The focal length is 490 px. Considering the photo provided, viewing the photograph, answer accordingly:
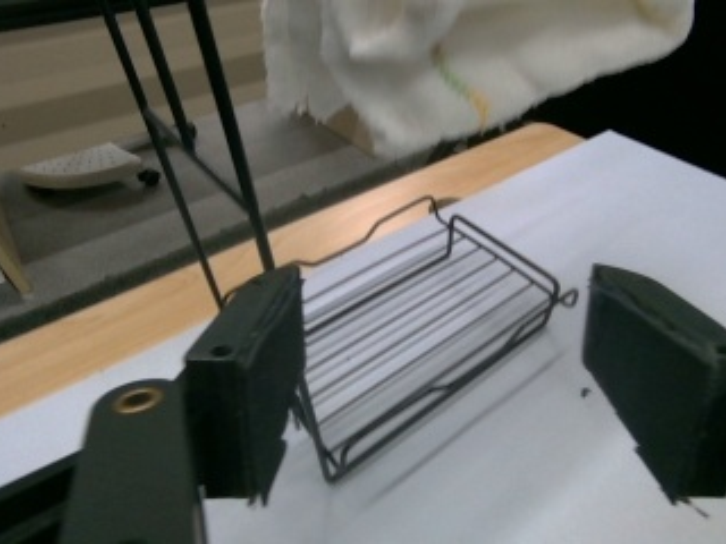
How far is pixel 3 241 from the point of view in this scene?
54.08 inches

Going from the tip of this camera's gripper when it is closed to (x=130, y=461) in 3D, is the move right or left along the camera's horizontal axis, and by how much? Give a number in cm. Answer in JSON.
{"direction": "left", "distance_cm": 4.2}

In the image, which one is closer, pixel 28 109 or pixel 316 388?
pixel 316 388

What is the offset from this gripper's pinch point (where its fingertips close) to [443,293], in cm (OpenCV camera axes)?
(4.9, 1.0, 28.6)

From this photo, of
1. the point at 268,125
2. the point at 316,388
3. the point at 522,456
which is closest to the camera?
the point at 522,456

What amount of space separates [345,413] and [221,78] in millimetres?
237

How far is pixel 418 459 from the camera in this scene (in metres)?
0.29

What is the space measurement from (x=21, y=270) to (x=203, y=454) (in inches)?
61.66

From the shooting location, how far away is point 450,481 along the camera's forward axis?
0.925ft

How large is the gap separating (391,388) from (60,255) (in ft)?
4.79

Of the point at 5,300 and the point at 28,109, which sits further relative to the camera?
the point at 5,300

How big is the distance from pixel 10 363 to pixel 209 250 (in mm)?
1088

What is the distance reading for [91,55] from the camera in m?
1.17

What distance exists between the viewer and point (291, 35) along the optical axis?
15.7cm

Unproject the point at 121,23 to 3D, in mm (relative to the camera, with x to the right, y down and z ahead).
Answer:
(-554, -572, 1162)

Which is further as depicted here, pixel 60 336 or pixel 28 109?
pixel 28 109

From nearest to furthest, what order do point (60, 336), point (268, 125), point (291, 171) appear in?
point (60, 336)
point (291, 171)
point (268, 125)

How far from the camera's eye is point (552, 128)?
2.132ft

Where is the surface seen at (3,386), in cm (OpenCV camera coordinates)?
(-26.3, 8.4, 37.6)

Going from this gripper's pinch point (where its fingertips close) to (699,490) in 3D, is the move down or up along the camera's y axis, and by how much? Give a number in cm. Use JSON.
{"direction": "down", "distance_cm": 2.5}

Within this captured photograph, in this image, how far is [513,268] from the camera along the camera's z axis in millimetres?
405

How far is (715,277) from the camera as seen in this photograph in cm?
39.5

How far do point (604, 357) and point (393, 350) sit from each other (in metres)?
0.27

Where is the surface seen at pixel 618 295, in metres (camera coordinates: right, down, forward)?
(0.046, 0.004, 0.086)

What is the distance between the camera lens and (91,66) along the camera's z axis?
118.3 cm

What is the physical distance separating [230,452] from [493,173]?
0.55m

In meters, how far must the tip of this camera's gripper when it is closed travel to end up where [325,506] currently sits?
0.21
